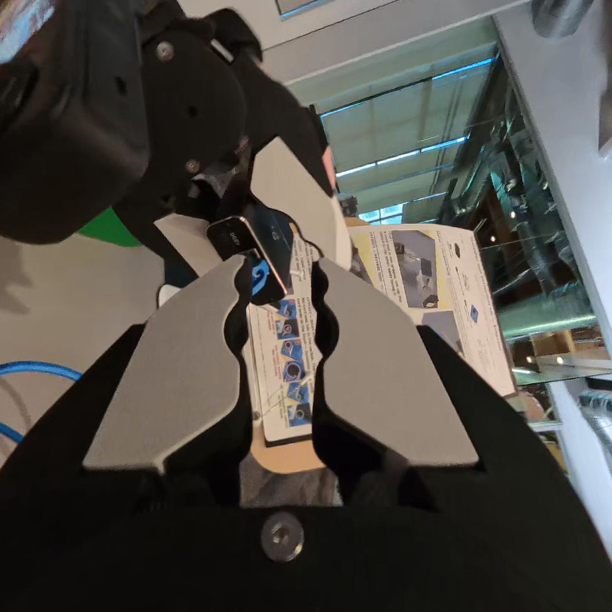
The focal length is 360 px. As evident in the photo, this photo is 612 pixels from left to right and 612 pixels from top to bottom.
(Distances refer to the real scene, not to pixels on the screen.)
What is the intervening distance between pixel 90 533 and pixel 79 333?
1.316 feet

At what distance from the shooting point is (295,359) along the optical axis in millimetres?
507

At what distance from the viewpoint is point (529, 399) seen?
3887mm

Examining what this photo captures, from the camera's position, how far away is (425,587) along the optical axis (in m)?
0.049

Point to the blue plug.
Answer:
(259, 278)

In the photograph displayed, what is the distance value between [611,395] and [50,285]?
357.5 centimetres

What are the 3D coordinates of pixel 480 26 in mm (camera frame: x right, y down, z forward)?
(1450, -2382, 2999)

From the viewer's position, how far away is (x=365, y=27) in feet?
9.699

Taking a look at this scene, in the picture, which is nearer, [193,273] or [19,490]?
[19,490]

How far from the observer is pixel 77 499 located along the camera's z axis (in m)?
0.058

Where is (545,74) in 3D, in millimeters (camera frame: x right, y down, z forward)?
(1789, -1767, 2742)

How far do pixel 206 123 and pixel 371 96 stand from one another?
4.765 metres

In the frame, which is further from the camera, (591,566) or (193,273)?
(193,273)

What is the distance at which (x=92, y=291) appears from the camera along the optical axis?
1.366 feet

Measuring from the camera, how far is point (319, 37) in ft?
9.963

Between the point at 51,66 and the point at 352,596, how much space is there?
0.341 ft

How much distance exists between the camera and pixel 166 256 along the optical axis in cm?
18.7

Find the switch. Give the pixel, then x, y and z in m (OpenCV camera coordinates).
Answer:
(234, 236), at (-0.034, -0.034, 0.165)
